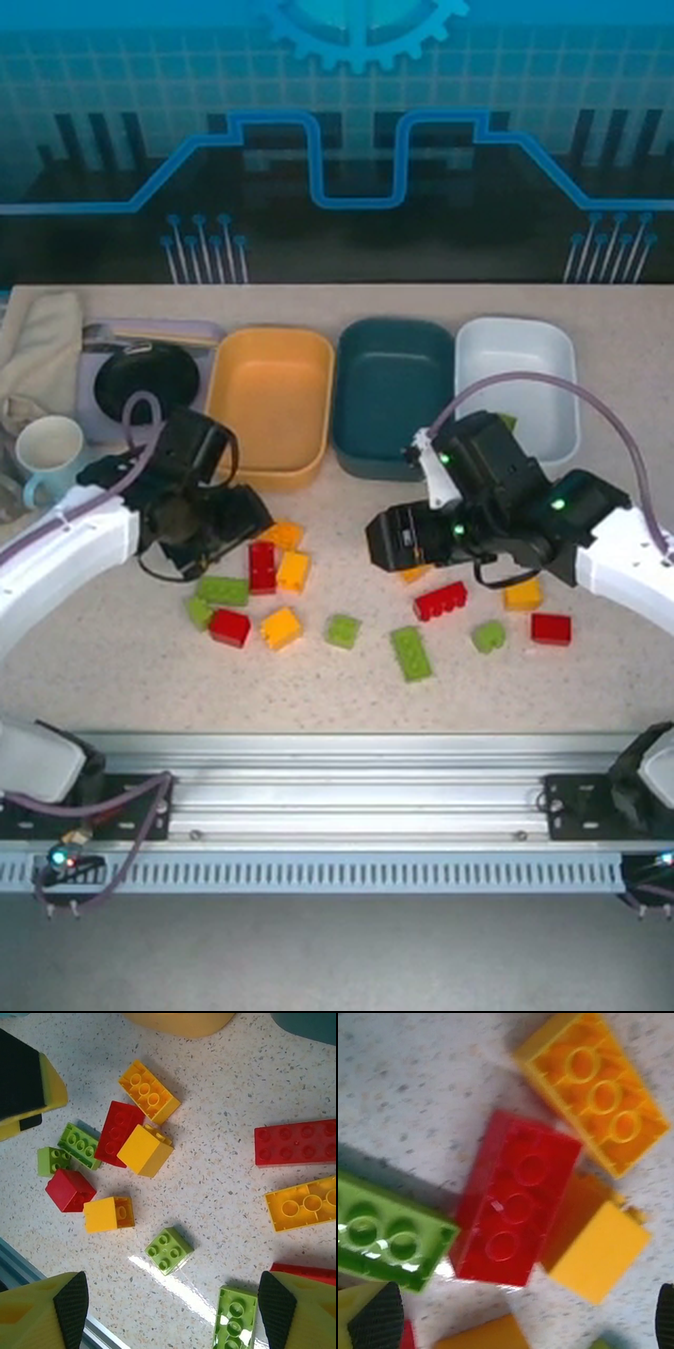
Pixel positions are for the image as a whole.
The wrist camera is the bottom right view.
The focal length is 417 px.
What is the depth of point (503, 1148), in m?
0.148
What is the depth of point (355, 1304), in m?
0.077
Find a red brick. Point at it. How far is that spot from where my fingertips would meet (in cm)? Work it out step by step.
Where the fingertips would meet: at (529, 1304), depth: about 9.3 cm
Red brick: at (515, 1198), depth: about 15.6 cm
Ahead = object depth - fingertip depth = 15.6 - 9.3 = 6.3 cm
Right of the fingertips: about -0.4 cm
Down from the fingertips: about -1.7 cm
Total distance = sqrt(ahead^2 + right^2 + down^2) = sqrt(6.3^2 + (-0.4)^2 + (-1.7)^2) = 6.5 cm
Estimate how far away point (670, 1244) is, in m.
0.223
